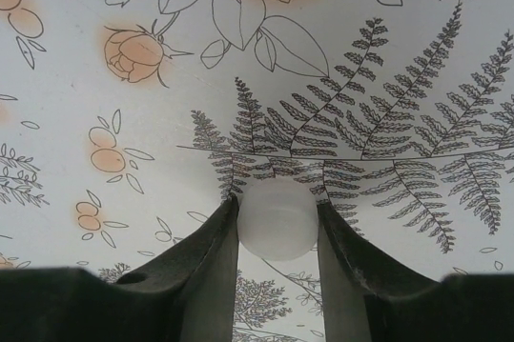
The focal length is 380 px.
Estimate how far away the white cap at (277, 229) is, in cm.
14.4
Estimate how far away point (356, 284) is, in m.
0.07
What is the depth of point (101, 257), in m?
0.17
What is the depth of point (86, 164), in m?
0.14
